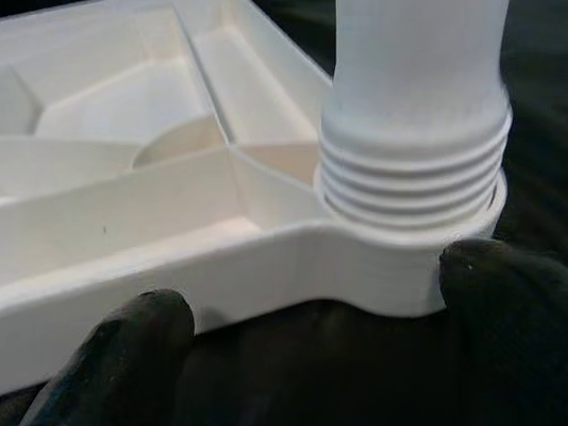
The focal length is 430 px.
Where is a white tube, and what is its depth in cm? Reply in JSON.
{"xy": [417, 114], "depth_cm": 9.7}
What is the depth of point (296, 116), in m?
0.230
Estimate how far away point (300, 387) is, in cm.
12.9
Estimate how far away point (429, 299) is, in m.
0.129
